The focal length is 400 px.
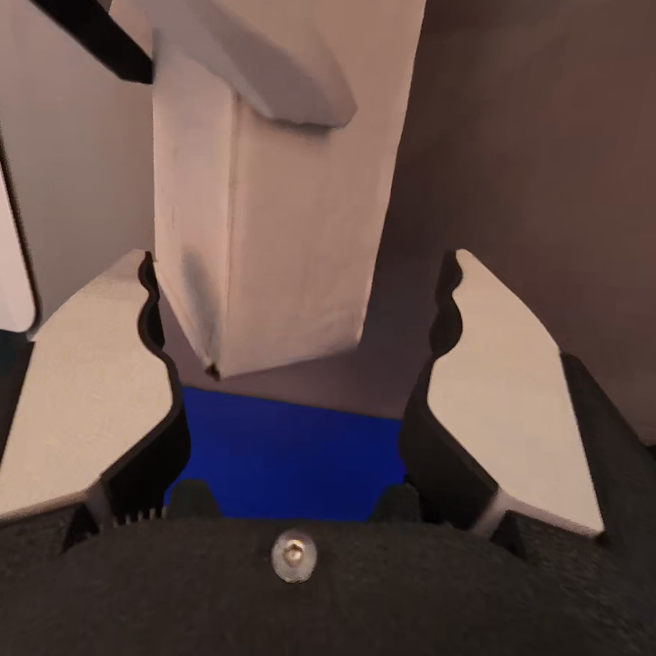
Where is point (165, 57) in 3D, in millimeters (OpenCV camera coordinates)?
(-58, -98, 128)

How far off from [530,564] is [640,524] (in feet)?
0.06

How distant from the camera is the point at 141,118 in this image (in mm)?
207

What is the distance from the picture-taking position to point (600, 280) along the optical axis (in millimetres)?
177

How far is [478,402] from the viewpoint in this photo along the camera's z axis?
0.08 metres

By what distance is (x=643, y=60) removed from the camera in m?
0.14

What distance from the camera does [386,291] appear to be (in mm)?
208

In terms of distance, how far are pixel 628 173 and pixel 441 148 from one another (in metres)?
0.07

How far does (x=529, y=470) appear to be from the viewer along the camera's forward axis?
6.9cm

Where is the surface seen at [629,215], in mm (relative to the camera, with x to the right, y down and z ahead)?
(120, -47, 164)

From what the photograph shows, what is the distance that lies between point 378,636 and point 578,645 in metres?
0.02

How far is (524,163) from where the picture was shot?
0.545 feet

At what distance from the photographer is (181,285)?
0.14m

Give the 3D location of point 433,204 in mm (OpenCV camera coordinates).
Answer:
(48, -59, 183)

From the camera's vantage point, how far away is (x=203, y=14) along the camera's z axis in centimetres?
6.1
